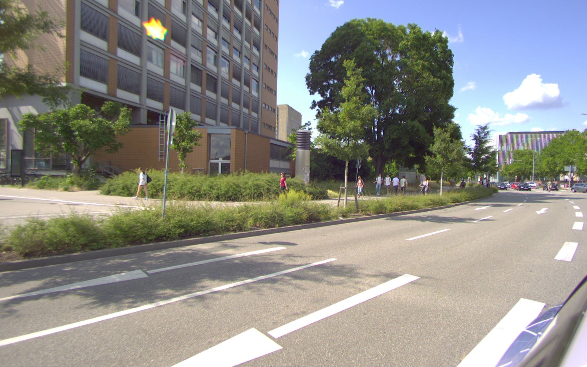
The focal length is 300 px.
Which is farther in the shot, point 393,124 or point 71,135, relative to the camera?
point 393,124

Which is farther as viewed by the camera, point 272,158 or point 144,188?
point 272,158

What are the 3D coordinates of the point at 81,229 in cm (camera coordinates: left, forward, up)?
(423, 617, -96)

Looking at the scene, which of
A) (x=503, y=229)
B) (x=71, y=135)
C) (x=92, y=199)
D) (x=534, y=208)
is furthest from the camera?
(x=71, y=135)

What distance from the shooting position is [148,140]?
26007 millimetres

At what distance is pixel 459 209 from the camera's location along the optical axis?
1646cm

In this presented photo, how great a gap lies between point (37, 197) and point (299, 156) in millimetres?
14537

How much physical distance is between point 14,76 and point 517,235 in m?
12.4

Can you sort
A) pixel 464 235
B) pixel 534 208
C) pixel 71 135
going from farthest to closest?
pixel 71 135, pixel 534 208, pixel 464 235

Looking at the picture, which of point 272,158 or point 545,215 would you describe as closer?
point 545,215

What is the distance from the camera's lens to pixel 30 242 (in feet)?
18.6

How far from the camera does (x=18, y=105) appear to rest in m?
25.5

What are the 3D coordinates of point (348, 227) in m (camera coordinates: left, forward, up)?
(-1.92, 9.81, -1.47)

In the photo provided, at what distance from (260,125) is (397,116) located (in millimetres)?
30547

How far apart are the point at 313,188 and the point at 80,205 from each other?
12173 mm

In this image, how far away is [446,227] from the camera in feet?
33.4

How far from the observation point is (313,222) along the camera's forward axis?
9.95 metres

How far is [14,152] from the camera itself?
21316mm

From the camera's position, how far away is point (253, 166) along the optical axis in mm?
27061

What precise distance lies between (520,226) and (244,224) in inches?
368

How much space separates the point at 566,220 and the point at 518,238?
6.19 metres

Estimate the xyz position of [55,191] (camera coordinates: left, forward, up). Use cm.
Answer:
(1478, 1917, -72)

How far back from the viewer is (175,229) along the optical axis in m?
7.18
